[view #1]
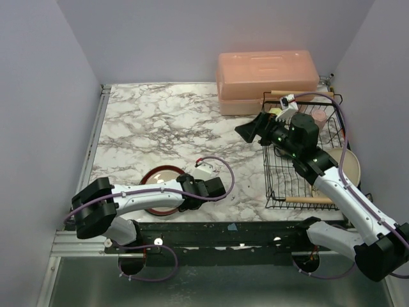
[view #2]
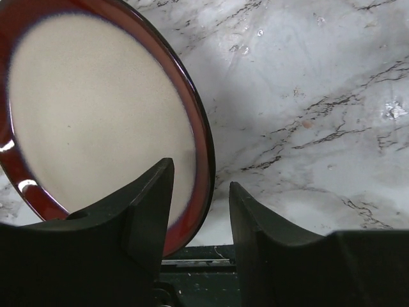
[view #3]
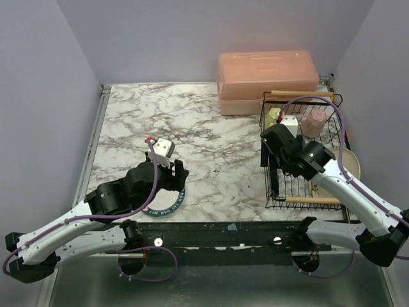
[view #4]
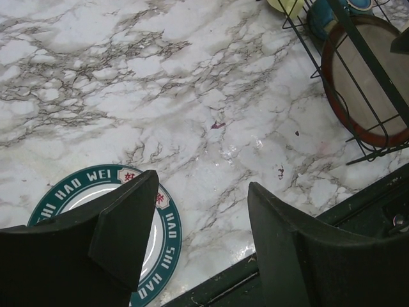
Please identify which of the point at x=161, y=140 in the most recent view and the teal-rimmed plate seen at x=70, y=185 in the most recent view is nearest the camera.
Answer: the teal-rimmed plate seen at x=70, y=185 in the most recent view
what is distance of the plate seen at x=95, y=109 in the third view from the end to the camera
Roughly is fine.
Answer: 19 cm
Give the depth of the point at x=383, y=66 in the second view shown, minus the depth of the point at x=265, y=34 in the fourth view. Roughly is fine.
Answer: -36 cm
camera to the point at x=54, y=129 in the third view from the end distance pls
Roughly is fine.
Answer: 21 cm
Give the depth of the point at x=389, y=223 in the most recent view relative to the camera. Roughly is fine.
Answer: 43 cm
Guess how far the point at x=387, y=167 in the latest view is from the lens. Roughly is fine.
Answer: 46 cm
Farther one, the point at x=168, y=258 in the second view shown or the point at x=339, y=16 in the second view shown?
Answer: the point at x=168, y=258 in the second view shown
